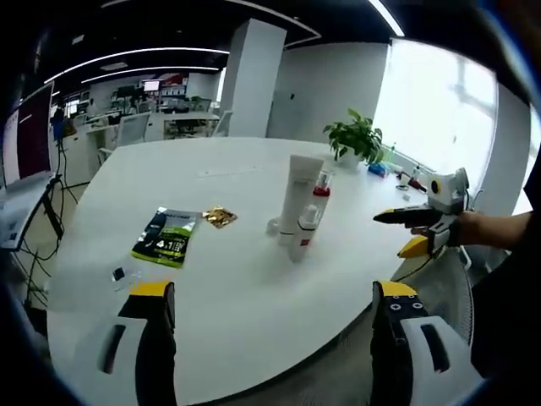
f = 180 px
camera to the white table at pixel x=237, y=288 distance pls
About 0.9 feet.
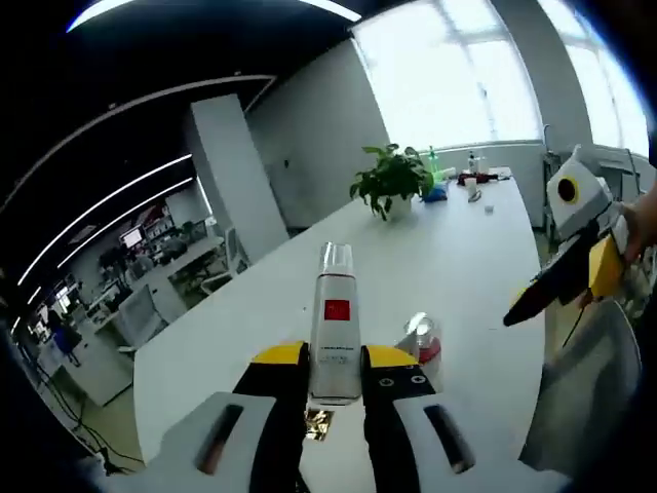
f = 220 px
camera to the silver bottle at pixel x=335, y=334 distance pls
About 0.3 feet.
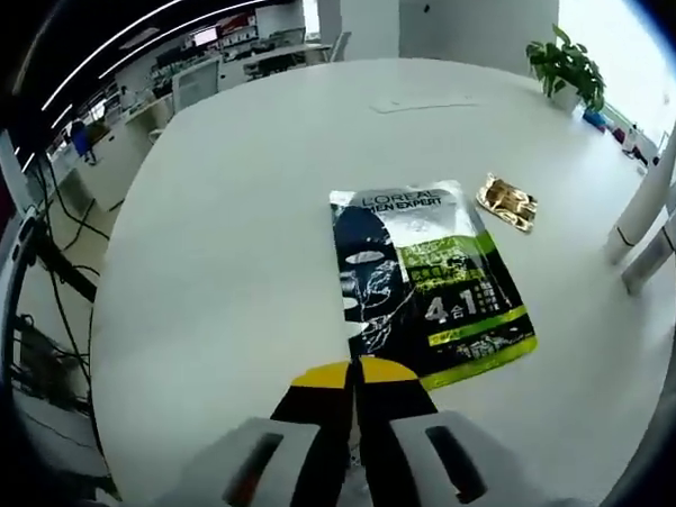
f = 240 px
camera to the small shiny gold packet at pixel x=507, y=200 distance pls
About 0.6 feet.
